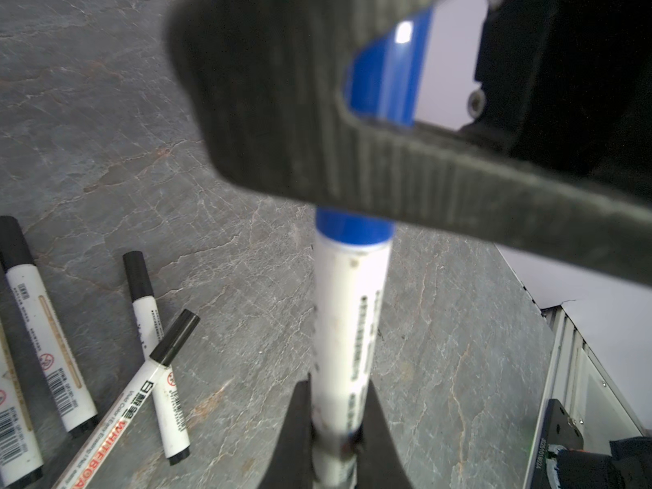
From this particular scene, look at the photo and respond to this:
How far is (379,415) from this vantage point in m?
0.08

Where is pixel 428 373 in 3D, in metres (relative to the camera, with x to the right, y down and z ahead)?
(0.118, 0.139, 0.320)

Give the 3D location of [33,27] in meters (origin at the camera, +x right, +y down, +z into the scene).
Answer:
(-0.258, -0.178, 0.241)

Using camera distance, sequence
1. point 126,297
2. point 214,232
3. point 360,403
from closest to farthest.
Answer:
point 360,403 → point 126,297 → point 214,232

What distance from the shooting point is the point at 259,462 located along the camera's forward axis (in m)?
0.21

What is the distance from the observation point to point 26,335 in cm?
17.0

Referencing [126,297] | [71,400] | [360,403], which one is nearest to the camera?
[360,403]

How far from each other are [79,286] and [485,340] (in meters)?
0.46

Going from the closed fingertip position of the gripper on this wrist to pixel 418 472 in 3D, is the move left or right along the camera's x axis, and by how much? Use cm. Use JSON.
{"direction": "right", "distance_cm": 9.0}

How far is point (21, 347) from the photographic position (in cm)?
16.7

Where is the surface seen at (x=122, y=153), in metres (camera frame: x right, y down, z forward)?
(-0.177, -0.074, 0.239)

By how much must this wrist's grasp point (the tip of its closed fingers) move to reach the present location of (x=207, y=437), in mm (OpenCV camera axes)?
(-83, 77, 102)

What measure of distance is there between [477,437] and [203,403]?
30.8 cm

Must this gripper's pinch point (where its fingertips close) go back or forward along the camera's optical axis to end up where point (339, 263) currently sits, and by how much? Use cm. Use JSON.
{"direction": "back", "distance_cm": 4.6}

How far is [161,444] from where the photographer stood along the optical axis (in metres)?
0.18

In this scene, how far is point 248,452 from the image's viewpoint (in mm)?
205

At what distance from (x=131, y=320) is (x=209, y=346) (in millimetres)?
57

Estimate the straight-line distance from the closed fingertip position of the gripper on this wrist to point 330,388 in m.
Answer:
0.04

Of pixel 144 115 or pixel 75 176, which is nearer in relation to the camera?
pixel 75 176

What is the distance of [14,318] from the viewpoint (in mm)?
170

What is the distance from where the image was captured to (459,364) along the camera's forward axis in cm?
35.2

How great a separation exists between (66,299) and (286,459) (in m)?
0.20

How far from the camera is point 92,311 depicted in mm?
190

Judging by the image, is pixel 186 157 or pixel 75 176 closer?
pixel 75 176

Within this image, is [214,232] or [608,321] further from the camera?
[608,321]

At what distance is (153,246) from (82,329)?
0.224ft
